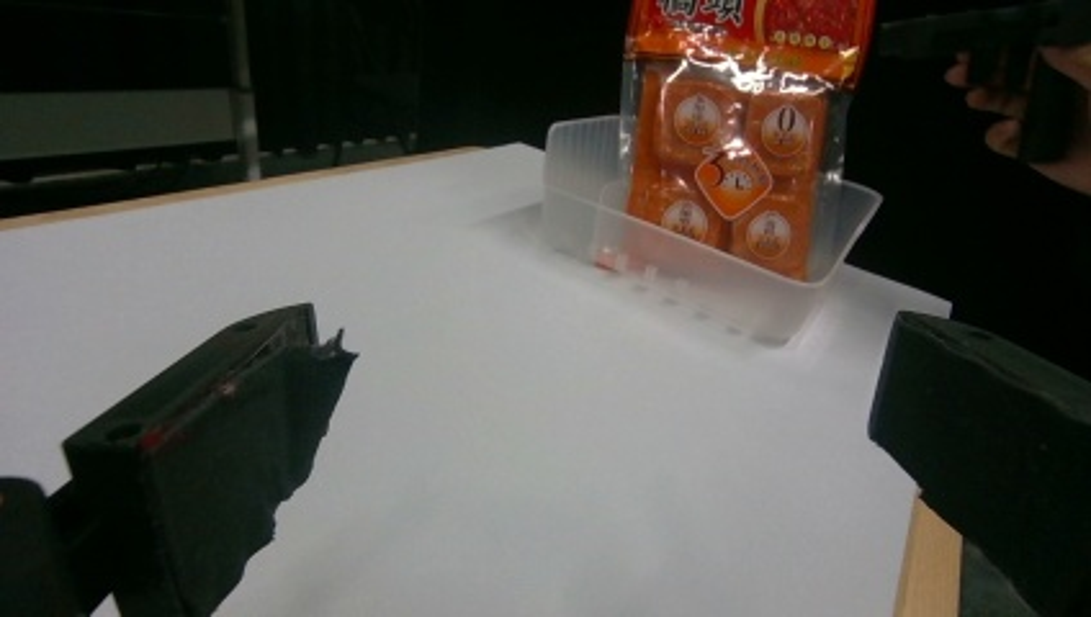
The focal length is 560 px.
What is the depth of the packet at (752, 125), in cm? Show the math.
Actual span: about 16.2 cm
Edge pixels: (623, 104), (843, 141)
Apparent span = sqrt((843 - 623)^2 + (141 - 104)^2) = 223 px
Depth = focal length * actual span / apparent span = 560 * 16.2 / 223 = 40.7 cm
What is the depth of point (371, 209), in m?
0.467
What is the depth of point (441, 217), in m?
0.477
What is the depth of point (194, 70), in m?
1.802
